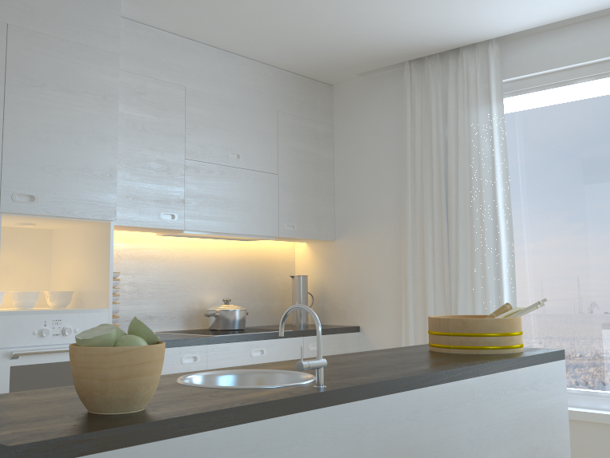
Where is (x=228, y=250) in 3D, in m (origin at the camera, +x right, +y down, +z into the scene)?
(-0.53, 0.15, 4.84)

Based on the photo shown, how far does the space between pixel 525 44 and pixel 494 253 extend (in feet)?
4.15

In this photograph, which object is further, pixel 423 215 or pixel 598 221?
pixel 423 215

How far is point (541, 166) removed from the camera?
4.24 m

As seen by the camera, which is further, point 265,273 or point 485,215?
point 265,273

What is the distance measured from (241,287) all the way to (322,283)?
0.63m

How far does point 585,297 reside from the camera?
4.04 metres

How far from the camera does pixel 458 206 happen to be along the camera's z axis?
14.3 ft

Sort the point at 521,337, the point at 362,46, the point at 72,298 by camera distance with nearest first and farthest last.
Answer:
the point at 521,337 < the point at 72,298 < the point at 362,46

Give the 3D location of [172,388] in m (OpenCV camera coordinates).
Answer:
(-0.35, 0.42, 1.86)

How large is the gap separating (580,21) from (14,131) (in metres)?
3.11

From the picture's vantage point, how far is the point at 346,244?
5045 millimetres

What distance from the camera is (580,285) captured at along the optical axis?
13.3ft

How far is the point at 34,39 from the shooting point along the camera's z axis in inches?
125

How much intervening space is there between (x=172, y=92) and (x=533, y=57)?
2145mm

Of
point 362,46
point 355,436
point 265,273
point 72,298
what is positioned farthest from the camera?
point 265,273

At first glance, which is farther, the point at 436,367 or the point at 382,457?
the point at 436,367

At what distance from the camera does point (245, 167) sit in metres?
4.46

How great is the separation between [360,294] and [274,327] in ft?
2.11

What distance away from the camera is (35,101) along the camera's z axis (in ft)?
10.4

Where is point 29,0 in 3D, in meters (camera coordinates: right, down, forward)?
(-1.27, -1.05, 3.17)

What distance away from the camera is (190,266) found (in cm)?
457

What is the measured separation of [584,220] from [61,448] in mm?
3494
